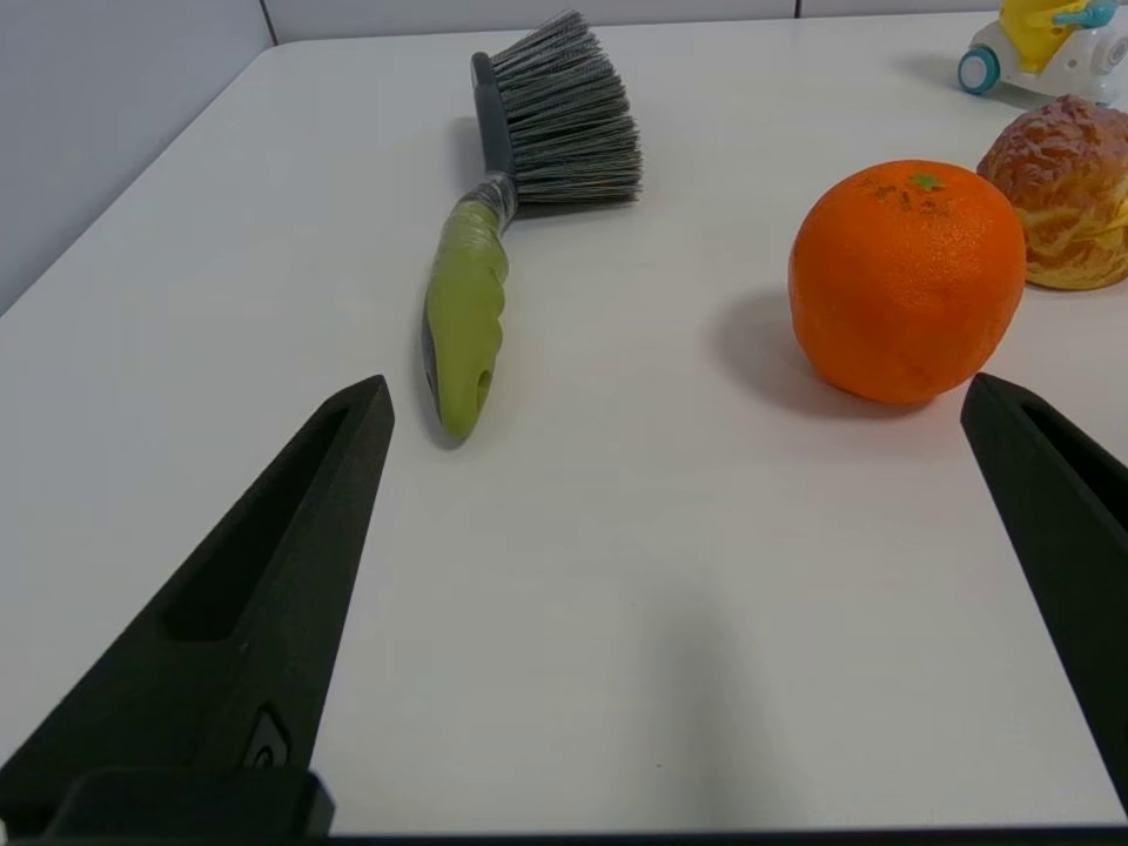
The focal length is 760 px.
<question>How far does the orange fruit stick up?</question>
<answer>~75 mm</answer>
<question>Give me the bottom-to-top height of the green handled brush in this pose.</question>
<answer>~58 mm</answer>
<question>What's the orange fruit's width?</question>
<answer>~69 mm</answer>
